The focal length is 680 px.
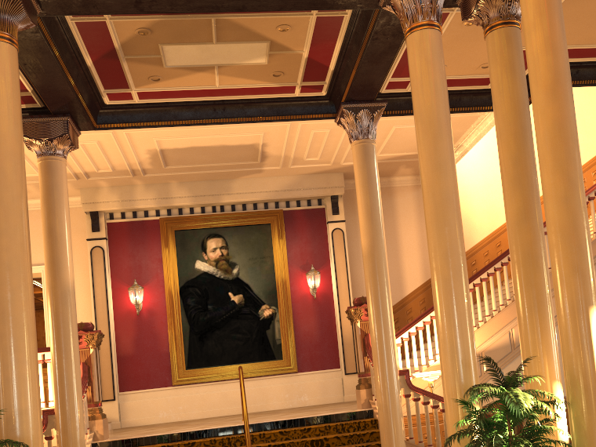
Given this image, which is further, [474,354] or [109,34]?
[109,34]

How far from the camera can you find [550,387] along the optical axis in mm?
6141

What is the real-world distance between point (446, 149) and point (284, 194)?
7985 mm

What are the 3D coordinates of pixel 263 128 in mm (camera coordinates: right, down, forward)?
(-579, -1547, 11776)

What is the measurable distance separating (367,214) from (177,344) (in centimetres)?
590

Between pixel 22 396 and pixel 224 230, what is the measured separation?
29.0 ft

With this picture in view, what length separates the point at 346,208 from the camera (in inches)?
594

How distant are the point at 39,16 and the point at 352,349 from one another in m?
9.01

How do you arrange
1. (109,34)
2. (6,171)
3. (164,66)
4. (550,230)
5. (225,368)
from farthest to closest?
1. (225,368)
2. (164,66)
3. (109,34)
4. (6,171)
5. (550,230)

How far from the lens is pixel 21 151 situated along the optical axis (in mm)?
6358

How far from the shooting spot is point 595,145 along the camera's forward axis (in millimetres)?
15986

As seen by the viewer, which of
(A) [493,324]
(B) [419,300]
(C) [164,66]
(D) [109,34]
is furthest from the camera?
(B) [419,300]

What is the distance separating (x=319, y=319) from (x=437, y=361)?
13.3ft

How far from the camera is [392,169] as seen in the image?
1475 cm

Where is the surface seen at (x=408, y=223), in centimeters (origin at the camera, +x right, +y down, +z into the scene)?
(247, 2, 1514)

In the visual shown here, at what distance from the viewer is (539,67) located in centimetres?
602

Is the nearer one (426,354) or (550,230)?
(550,230)

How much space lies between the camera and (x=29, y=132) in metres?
9.41

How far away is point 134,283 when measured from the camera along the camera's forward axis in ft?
45.4

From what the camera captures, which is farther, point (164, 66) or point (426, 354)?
point (426, 354)

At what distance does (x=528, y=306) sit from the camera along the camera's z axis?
6.35 metres

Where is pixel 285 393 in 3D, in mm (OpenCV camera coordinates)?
(-205, 3493, 13790)

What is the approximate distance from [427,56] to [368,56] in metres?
1.90
